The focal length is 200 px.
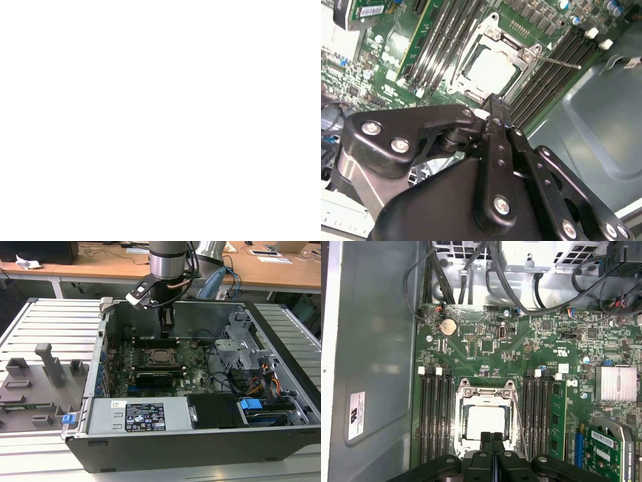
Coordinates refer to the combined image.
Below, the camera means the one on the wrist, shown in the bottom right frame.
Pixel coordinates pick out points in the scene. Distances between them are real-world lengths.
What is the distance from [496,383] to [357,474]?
0.160m

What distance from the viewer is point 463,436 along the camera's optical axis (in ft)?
0.781

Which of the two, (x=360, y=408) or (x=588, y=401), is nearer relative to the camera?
(x=360, y=408)

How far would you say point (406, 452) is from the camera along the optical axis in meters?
0.238

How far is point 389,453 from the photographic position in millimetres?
191

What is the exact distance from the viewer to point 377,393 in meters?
0.163

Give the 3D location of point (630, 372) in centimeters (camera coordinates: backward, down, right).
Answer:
(-24.0, 1.0, 18.4)

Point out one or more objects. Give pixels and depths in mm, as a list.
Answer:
- cpu cover [486, 422]: 236 mm

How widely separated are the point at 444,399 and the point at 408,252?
170mm

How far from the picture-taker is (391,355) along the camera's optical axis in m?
0.188

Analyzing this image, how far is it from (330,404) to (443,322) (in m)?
0.165

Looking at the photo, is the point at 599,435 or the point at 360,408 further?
the point at 599,435

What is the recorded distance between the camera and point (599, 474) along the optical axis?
7.89 inches

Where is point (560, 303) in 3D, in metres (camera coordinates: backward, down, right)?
(-0.264, -0.080, 0.108)

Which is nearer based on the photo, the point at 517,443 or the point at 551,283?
the point at 517,443

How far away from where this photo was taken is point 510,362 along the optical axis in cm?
24.7

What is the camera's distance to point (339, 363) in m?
0.103

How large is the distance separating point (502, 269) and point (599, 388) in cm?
17.9
